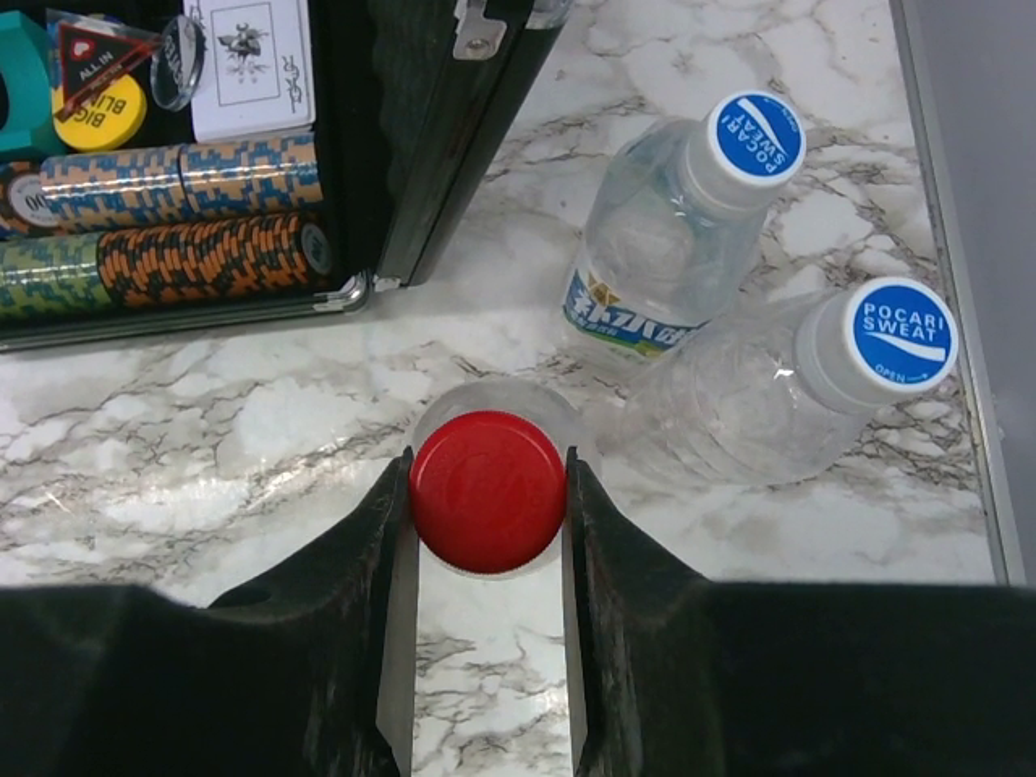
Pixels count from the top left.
(1) Identify whichever of the bottle at (768, 395) and the cap at (488, 476) lies farther from the camera.
Solution: bottle
(2) How wide is the cap at (488, 476) where the fingers would close on it? I need it in cm. Just the number.
Solution: 3.1
